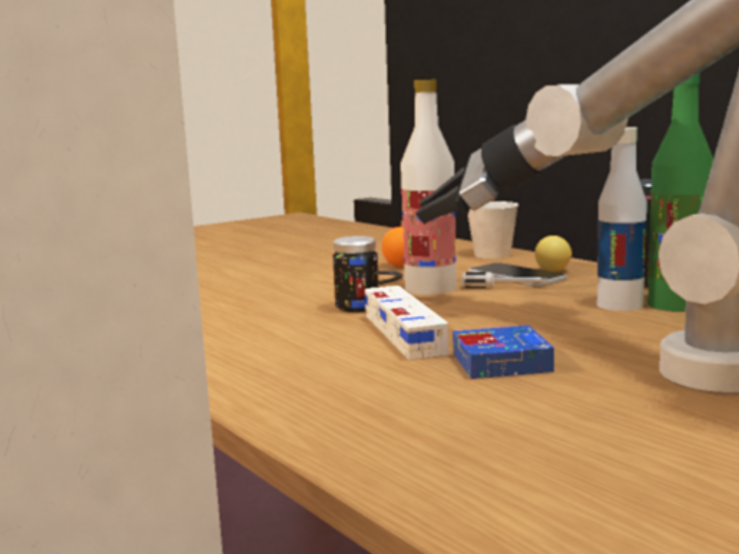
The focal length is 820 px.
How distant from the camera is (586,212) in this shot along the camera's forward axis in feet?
5.671

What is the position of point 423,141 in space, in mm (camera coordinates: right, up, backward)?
(76, 191, -1145)

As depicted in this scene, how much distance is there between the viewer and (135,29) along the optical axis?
1.480 ft

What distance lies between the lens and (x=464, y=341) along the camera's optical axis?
0.854 m

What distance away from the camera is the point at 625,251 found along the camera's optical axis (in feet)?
3.375

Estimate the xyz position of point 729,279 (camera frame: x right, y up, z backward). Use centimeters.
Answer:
(32.2, -0.2, -71.8)

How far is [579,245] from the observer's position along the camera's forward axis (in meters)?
1.759

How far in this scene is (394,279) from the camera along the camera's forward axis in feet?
4.151

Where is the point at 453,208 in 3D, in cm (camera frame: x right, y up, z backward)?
(10.8, 8.9, -105.4)

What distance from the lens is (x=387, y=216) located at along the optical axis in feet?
8.716

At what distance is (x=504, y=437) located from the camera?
67.7 centimetres

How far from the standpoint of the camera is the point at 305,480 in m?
0.627
